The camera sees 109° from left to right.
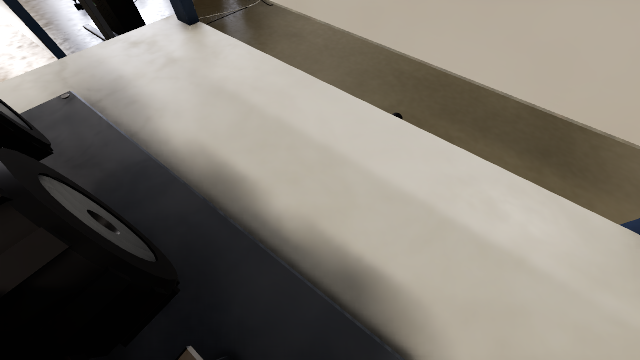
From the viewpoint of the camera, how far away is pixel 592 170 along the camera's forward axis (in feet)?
4.52

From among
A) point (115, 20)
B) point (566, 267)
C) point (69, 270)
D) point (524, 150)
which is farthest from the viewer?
point (115, 20)

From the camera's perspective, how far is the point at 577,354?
6.05 inches

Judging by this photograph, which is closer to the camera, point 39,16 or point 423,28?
point 423,28

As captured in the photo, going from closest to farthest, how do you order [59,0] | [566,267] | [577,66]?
[577,66]
[566,267]
[59,0]

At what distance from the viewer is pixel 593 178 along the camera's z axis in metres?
1.35

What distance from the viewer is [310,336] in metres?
0.14

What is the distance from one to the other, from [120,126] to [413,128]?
318mm

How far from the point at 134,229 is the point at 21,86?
1.033ft

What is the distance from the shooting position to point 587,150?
4.804ft

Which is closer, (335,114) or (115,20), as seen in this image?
(335,114)

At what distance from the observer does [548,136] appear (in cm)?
151.7

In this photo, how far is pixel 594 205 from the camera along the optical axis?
124.8cm

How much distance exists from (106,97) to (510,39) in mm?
384

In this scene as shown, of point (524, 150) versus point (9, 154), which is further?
point (524, 150)

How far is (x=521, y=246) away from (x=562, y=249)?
3.4 centimetres

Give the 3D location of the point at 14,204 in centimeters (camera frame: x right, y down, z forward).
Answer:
(-8.3, 0.7, 6.3)

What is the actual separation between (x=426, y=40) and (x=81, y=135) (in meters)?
0.31

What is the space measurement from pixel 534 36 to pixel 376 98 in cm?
162.5

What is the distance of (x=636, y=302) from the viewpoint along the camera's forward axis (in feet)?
0.57

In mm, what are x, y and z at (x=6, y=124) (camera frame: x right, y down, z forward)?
(-176, -31, 129)

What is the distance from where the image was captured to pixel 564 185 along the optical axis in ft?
4.30

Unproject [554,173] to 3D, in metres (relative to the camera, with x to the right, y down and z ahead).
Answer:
(1.380, -0.038, 1.354)
